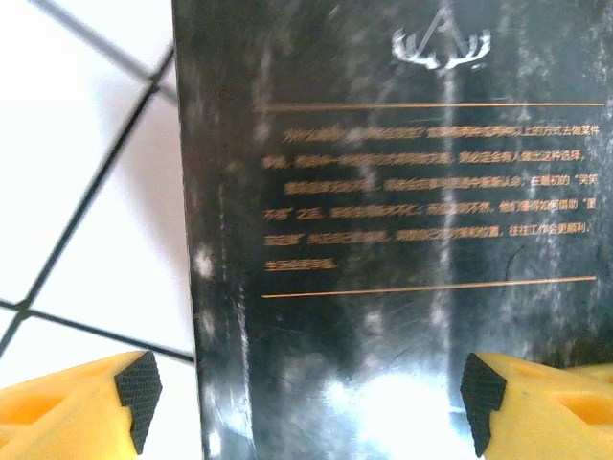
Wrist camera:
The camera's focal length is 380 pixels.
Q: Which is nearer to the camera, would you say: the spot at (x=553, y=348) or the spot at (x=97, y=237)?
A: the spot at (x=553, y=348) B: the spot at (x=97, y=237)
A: A
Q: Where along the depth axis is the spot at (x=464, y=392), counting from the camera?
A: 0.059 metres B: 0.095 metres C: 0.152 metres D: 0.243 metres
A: B
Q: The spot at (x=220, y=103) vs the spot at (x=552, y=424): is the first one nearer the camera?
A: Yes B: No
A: B
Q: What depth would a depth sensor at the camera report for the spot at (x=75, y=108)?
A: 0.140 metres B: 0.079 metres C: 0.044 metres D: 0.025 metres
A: A
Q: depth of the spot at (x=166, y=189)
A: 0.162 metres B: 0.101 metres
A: A
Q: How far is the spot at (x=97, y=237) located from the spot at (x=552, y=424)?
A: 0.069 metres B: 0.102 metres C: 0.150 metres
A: C
